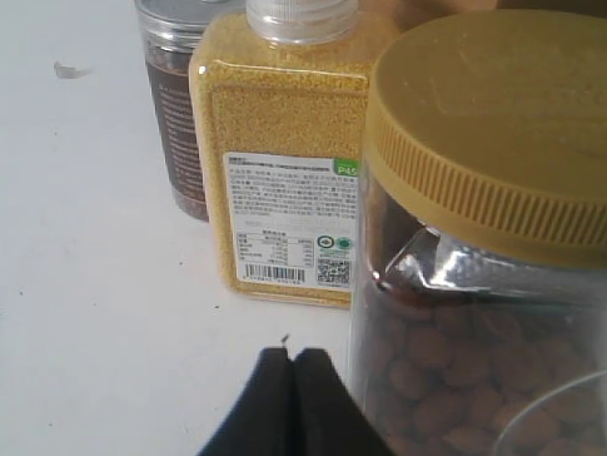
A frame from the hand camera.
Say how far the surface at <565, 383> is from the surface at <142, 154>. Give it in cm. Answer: 31.2 cm.
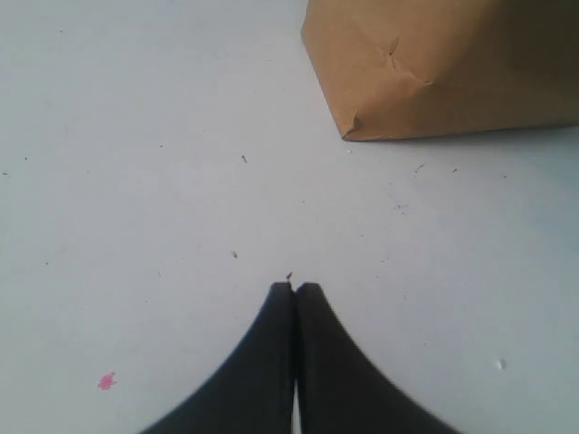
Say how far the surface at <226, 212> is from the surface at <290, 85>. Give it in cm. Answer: 14.2 cm.
